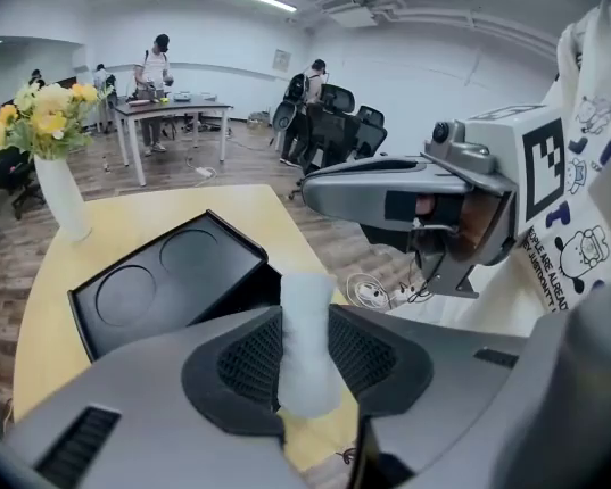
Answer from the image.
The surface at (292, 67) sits 3.374m from the camera.
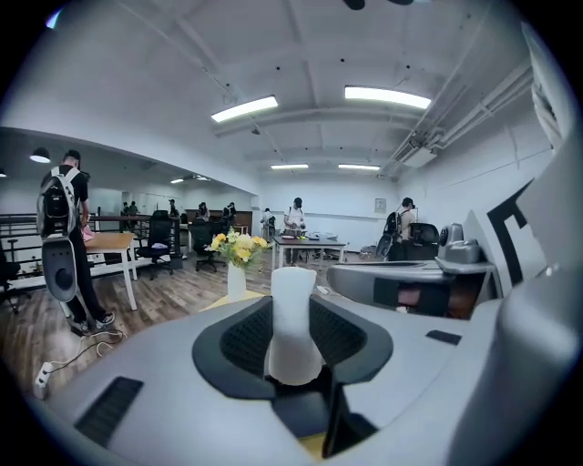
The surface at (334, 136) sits 3.140m from the camera.
